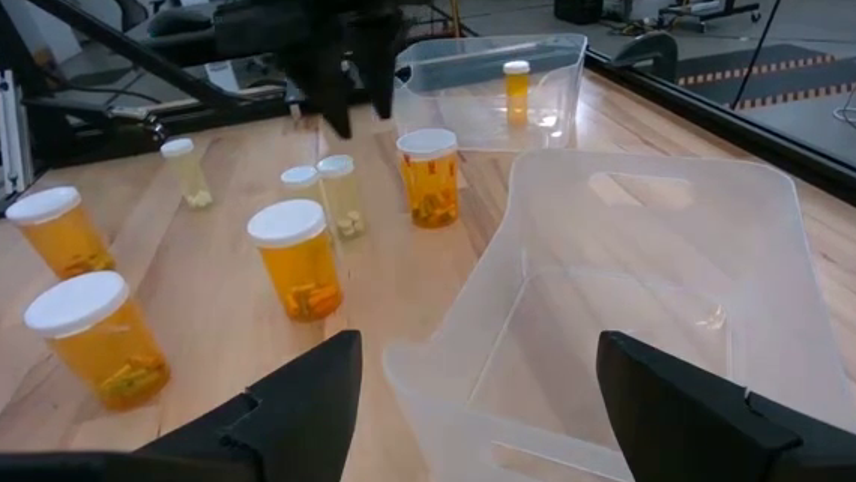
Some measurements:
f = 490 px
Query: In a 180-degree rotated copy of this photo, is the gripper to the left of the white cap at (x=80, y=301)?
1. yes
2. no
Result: 1
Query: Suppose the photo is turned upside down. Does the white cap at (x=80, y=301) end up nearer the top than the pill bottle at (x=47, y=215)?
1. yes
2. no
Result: 1
